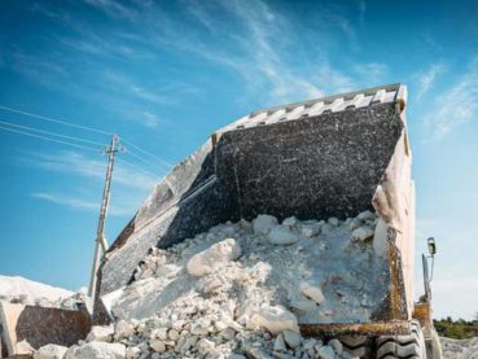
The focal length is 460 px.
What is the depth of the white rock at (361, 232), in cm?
345.9
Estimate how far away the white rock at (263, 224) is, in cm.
416.4
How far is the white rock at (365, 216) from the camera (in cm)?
375.2
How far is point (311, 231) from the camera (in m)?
3.799
